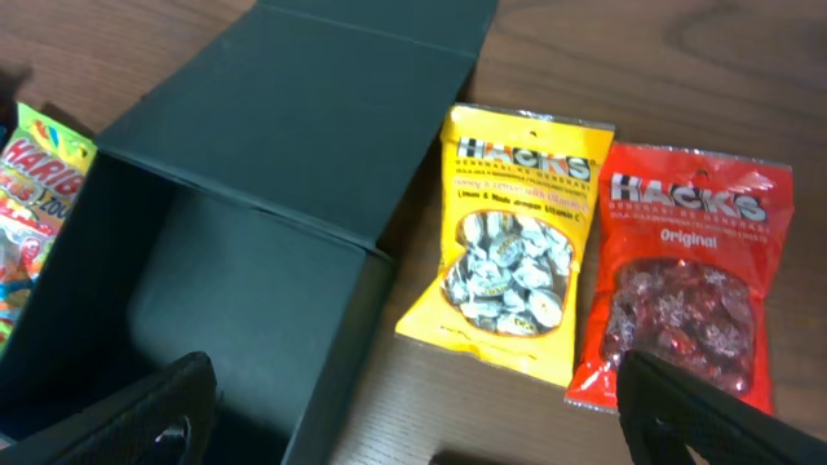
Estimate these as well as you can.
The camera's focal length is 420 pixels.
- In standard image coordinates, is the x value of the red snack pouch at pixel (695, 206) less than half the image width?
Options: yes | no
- no
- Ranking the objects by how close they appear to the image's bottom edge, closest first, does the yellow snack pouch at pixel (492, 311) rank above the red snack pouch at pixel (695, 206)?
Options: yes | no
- yes
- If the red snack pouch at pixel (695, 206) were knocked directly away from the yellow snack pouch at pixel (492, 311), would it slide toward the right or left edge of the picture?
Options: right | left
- right
